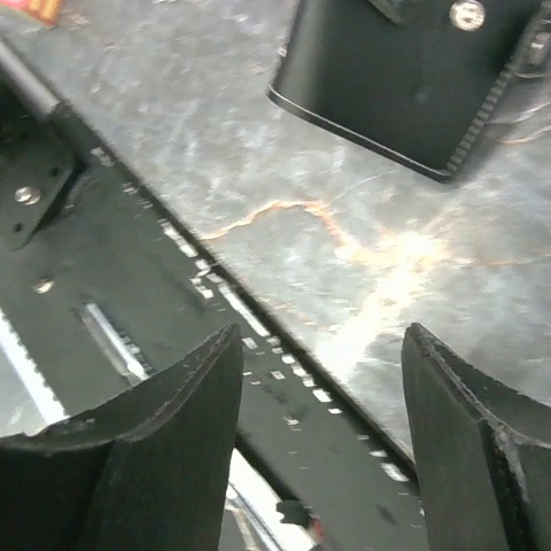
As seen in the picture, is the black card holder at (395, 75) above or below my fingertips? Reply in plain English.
In the picture, the black card holder at (395, 75) is above the fingertips.
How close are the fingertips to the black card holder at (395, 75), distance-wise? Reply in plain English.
The gap is 3.5 inches.
